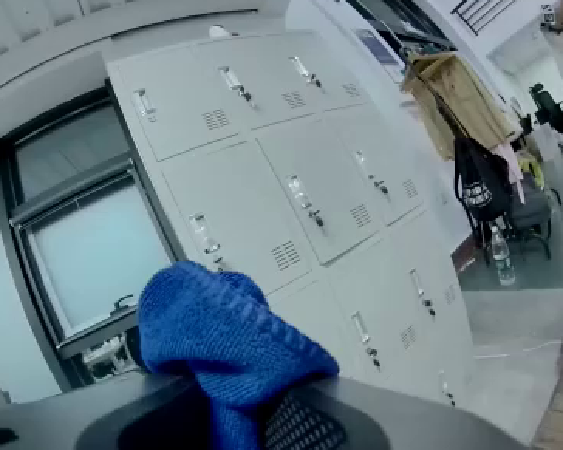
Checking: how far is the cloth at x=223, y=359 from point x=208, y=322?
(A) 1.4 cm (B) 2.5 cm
A

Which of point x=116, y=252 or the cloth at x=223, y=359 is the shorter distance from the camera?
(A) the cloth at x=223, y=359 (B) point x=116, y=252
A

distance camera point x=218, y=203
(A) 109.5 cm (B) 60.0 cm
B

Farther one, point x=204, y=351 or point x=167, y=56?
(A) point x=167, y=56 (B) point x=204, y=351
A

